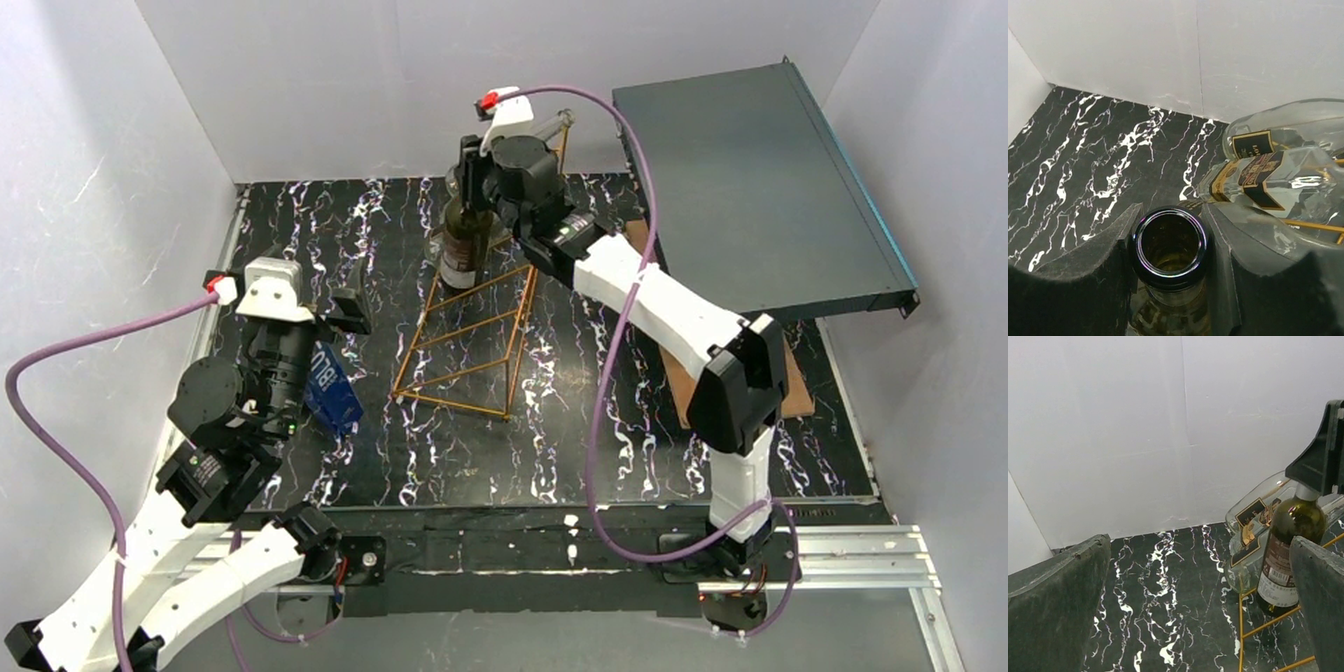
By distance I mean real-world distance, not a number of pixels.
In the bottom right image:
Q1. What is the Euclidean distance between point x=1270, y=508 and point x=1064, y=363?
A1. about 495 mm

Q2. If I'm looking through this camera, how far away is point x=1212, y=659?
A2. about 514 mm

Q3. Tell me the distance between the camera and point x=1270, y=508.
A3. about 608 mm

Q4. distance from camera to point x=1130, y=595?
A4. about 659 mm

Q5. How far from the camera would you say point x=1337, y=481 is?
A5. about 300 mm

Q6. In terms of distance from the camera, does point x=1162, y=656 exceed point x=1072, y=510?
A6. no

